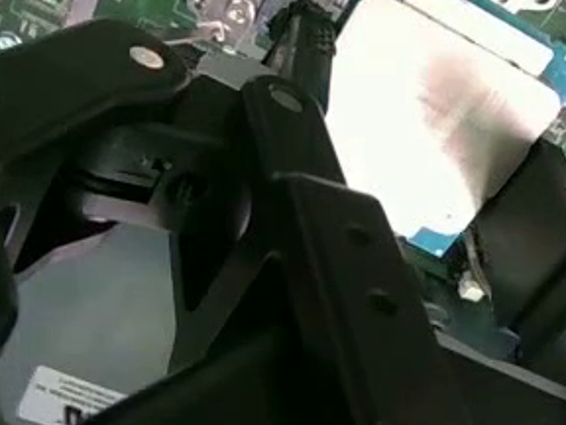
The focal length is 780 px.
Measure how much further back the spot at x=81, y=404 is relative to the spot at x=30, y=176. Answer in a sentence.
Depth-wise, the spot at x=81, y=404 exceeds the spot at x=30, y=176 by 4.7 in.

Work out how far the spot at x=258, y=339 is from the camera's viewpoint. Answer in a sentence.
In camera coordinates, the spot at x=258, y=339 has a depth of 3.2 in.

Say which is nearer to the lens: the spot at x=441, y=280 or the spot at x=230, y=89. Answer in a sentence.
Of the spot at x=230, y=89 and the spot at x=441, y=280, the one nearer the lens is the spot at x=230, y=89.

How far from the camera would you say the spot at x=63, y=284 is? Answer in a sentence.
The spot at x=63, y=284 has a depth from the camera of 9.3 in.

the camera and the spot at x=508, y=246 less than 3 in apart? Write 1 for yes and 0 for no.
0

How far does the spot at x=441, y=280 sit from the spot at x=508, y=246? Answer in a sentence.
Between the spot at x=508, y=246 and the spot at x=441, y=280, the distance is 6.6 in.

